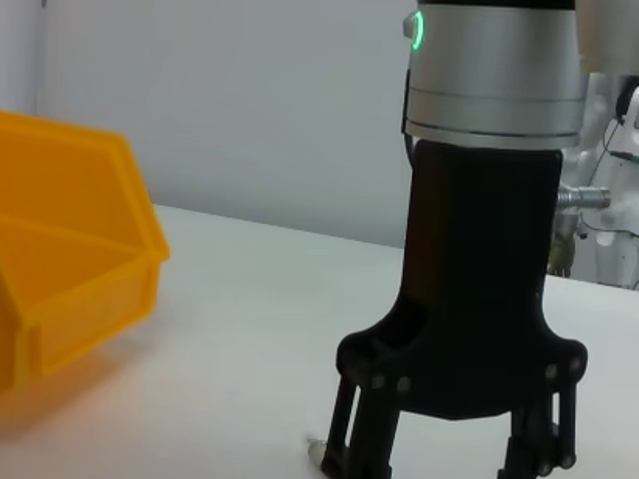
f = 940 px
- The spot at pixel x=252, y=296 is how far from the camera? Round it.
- 65 cm
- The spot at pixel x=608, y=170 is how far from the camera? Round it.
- 188 cm
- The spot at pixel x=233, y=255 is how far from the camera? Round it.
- 74 cm
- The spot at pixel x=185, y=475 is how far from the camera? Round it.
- 41 cm
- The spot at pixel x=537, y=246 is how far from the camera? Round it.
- 29 cm
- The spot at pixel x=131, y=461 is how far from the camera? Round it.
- 41 cm
